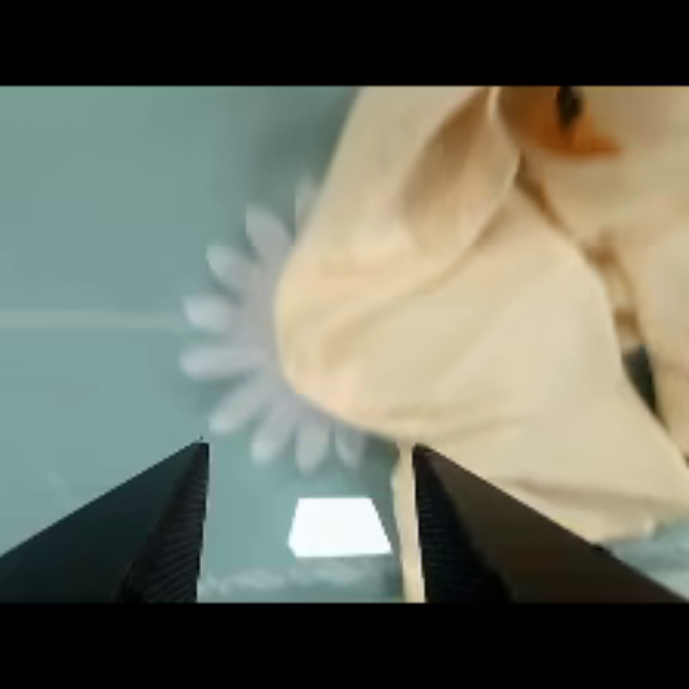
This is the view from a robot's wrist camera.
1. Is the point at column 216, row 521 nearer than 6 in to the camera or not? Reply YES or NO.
NO
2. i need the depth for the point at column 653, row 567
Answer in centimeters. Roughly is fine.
39
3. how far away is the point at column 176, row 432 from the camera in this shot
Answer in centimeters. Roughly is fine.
27
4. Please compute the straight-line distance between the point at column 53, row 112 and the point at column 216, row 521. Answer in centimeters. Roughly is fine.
16
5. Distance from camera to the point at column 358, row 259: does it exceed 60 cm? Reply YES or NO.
NO
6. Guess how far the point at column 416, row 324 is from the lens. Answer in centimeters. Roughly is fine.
29
